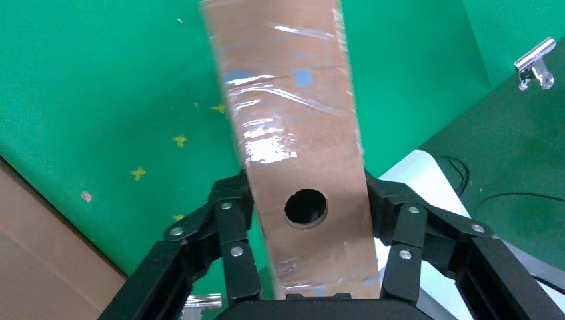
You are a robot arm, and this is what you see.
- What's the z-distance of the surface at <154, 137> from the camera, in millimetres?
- In this image, the depth of the surface at <154, 137> is roughly 316 millimetres.
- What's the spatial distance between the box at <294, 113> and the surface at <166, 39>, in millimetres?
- Taking depth into account, the box at <294, 113> and the surface at <166, 39> are 238 millimetres apart.
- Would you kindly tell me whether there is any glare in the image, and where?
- Yes, on the shiny clear tape.
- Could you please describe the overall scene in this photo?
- A black two-fingered gripper is positioned around a long brown piece, seemingly cardboard, that is covered in clear tape and has a round hole in it. Beneath it is a bright green surface with a few small yellow marks. A metal clip is at the upper right, with dark cables and a white object below it, and another brown surface fills the lower left corner.
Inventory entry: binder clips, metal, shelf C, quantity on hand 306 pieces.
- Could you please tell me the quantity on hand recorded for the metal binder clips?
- The recorded quantity on hand is 306 pieces.
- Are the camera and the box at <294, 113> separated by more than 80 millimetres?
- Yep
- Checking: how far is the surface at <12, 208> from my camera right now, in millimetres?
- The picture puts the surface at <12, 208> at a depth of 255 millimetres.
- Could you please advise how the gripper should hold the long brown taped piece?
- Gently, by its two long sides.
